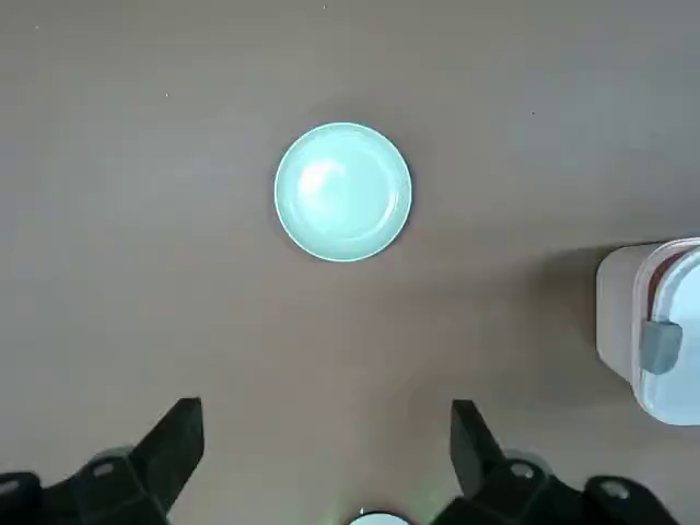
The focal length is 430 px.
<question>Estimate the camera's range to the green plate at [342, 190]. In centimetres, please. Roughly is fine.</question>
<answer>63cm</answer>
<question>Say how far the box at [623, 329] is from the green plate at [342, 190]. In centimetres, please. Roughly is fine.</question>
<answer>43cm</answer>
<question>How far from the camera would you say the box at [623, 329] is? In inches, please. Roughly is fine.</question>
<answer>22in</answer>
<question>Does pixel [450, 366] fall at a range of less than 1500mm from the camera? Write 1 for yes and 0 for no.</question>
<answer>1</answer>
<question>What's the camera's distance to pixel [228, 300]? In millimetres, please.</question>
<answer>671mm</answer>
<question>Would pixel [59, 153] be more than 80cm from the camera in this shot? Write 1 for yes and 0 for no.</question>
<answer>0</answer>
